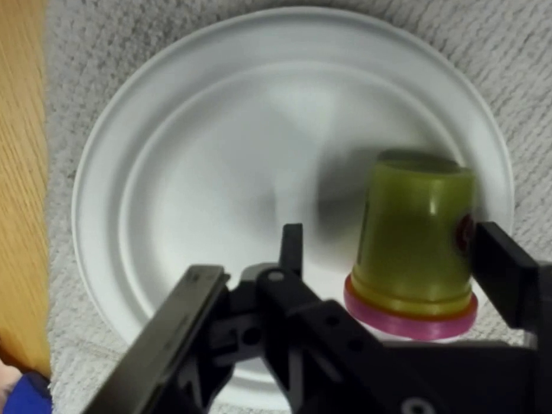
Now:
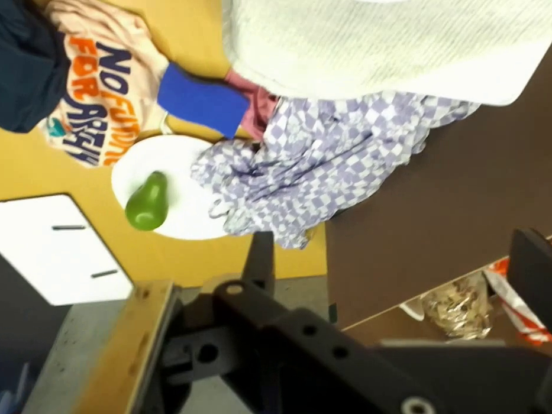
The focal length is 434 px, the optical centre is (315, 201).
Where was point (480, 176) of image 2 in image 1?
out of view
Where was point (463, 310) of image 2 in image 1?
out of view
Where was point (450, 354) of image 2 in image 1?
on the gripper
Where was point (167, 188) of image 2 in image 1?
out of view
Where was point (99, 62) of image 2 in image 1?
out of view
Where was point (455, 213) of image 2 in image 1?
out of view
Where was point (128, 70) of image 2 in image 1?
out of view
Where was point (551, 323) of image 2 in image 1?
on the gripper
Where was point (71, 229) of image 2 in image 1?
out of view
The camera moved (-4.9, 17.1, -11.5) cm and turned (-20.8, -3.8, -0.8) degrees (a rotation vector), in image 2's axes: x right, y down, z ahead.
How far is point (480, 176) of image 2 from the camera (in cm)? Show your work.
Same point in image 1: out of view, so can't triangulate
Depth by eye ≈ 47.6 cm
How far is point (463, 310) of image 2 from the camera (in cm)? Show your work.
Same point in image 1: out of view, so can't triangulate
Depth by eye ≈ 67.9 cm
